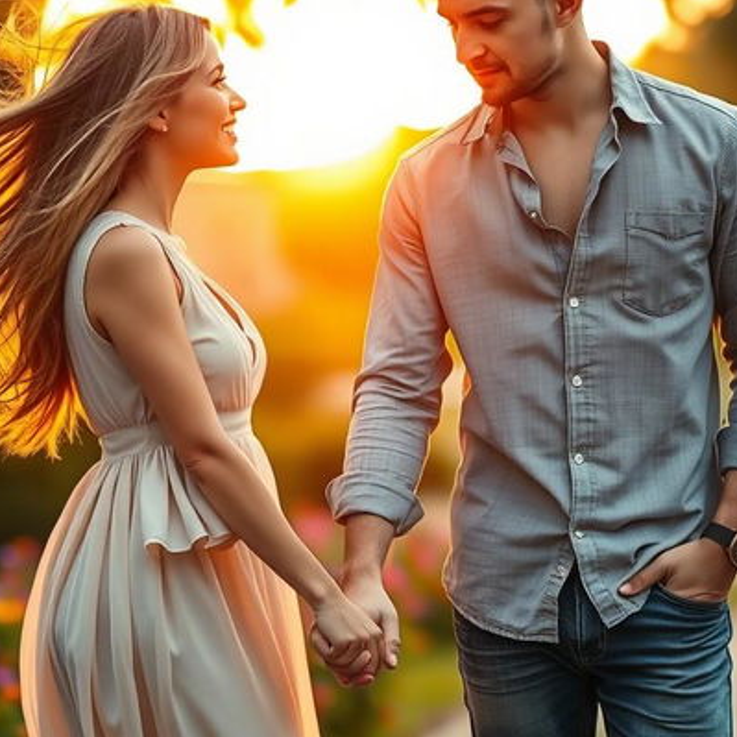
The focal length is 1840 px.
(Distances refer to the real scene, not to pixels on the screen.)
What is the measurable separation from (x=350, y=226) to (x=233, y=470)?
40070 millimetres

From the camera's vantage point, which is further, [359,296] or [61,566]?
[359,296]

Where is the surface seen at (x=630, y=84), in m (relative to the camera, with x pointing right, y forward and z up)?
(0.43, 3.03, 0.47)

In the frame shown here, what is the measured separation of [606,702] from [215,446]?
758 mm

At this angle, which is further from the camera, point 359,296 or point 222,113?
point 359,296

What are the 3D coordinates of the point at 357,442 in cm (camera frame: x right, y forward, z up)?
(-2, 318, -13)

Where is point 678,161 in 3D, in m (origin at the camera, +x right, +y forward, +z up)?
(0.50, 2.98, 0.33)

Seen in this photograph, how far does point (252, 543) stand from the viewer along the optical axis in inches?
118

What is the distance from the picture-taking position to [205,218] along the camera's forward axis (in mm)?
25057

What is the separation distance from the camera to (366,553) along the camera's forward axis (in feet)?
10.2

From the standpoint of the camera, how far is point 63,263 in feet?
10.0

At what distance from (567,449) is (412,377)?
37cm

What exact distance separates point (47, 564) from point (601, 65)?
1.27 meters

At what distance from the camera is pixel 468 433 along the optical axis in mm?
3119

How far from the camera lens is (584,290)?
296 cm

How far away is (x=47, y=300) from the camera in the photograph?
3.08 meters

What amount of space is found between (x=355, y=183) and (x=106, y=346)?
3937 cm

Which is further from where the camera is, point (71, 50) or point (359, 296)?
point (359, 296)

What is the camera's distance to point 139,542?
3024 mm

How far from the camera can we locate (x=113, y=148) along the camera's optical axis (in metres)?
3.08

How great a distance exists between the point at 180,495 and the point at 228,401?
7.5 inches
